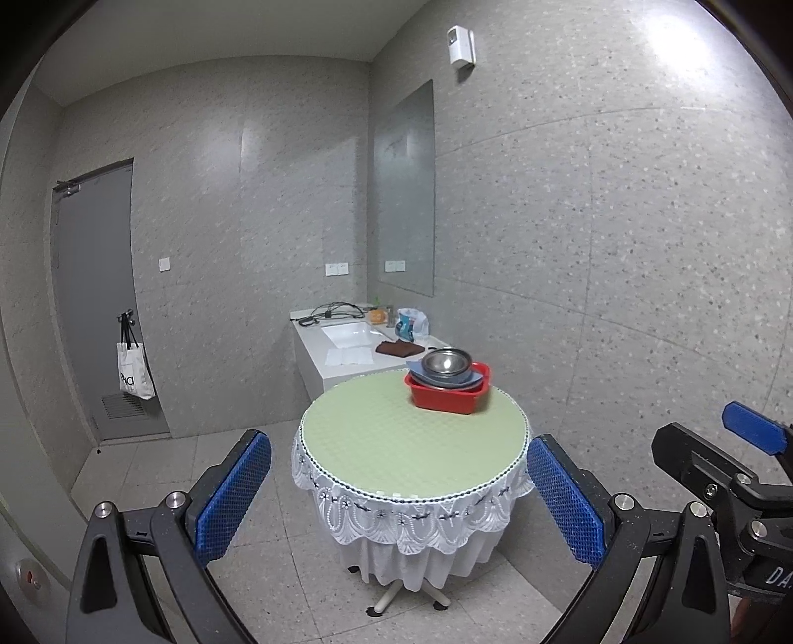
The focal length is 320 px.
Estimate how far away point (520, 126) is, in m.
0.802
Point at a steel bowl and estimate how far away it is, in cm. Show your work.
Pixel: (441, 363)
Endpoints: (423, 367), (471, 357)
Size in pixels = √((471 − 423)² + (367 − 357)²) = 49 px
Actual size ≈ 14.7 cm
Depth = focal length × actual size ÷ size in pixels = 320 × 14.7 ÷ 49 = 96.0 cm
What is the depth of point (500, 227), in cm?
101.5
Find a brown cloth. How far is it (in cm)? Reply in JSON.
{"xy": [403, 349], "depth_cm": 146.6}
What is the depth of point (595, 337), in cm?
76.0
